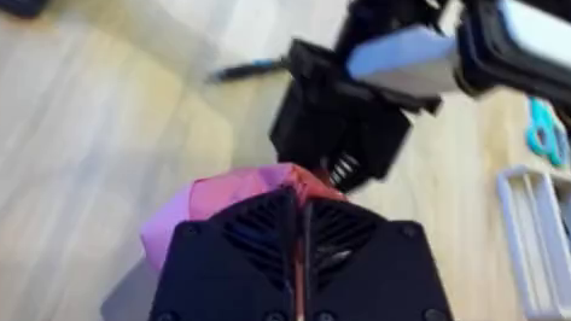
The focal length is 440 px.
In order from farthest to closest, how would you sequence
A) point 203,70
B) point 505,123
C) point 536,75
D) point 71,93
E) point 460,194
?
point 505,123 → point 460,194 → point 203,70 → point 71,93 → point 536,75

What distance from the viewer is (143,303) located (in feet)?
1.069

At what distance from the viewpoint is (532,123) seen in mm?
645

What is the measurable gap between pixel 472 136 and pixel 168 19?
0.399 m

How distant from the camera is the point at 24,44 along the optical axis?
1.197 ft

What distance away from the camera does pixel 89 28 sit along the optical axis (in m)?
0.396

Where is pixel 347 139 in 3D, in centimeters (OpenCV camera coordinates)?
(4.2, -1.4, 29.7)

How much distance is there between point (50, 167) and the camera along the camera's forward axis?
33.5 cm

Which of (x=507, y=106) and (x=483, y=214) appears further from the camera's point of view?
(x=507, y=106)

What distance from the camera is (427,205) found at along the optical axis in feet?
1.605

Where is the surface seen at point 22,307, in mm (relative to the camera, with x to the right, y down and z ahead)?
(-173, 97, 294)

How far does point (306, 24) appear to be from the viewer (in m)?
0.516

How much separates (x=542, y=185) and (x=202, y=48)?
43.4cm

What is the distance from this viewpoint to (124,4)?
421 millimetres

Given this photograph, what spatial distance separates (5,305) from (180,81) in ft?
0.738

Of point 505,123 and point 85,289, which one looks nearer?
point 85,289

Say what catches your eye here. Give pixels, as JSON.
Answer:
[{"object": "bag", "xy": [221, 198]}]

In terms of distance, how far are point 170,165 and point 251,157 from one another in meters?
0.076
